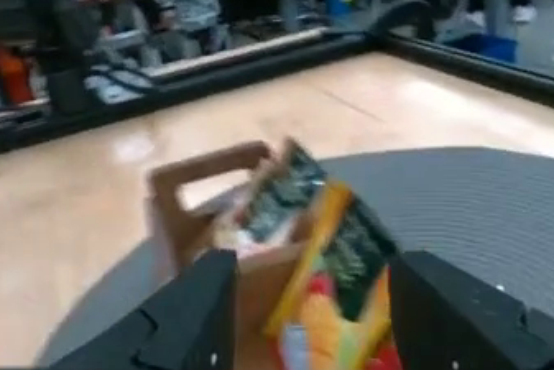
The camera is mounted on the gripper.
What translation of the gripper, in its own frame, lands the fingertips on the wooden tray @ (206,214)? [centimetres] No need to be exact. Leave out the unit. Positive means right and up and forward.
(-4, -7, 17)
